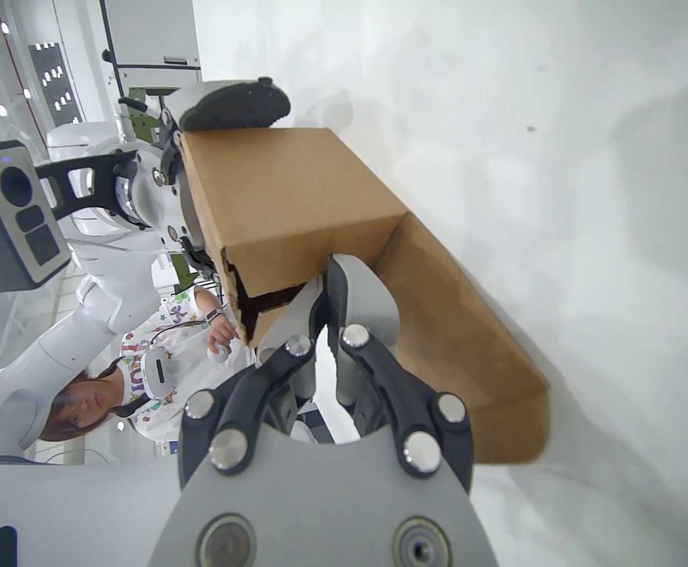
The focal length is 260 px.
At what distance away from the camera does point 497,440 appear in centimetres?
9.5

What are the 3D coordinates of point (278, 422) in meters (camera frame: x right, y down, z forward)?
(-0.017, 0.046, 0.075)

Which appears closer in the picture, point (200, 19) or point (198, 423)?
point (198, 423)

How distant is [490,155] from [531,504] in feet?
0.434

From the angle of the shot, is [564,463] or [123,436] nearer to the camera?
[564,463]

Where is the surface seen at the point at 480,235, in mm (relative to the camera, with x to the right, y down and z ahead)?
(48, -11, 85)

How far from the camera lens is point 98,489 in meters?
0.311

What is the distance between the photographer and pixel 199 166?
0.109 metres

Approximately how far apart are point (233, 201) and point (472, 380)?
120mm

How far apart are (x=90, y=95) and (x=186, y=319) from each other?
20.534 ft

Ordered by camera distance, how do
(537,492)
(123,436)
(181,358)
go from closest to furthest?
1. (537,492)
2. (181,358)
3. (123,436)

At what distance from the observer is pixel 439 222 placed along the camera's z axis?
0.324ft

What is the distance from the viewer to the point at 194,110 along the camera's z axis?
115 millimetres

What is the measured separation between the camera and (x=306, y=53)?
147 mm

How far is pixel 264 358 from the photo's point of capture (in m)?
0.082

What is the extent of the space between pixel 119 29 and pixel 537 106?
1.717m

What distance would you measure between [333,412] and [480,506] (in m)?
0.229

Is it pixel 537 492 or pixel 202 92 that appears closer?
pixel 537 492

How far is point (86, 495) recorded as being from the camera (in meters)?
0.298

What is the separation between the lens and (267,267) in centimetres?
10.3

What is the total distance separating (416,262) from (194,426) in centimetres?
9.8

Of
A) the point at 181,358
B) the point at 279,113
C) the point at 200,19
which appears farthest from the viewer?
the point at 181,358

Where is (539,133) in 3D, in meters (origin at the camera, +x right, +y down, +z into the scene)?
(0.052, -0.035, 0.062)
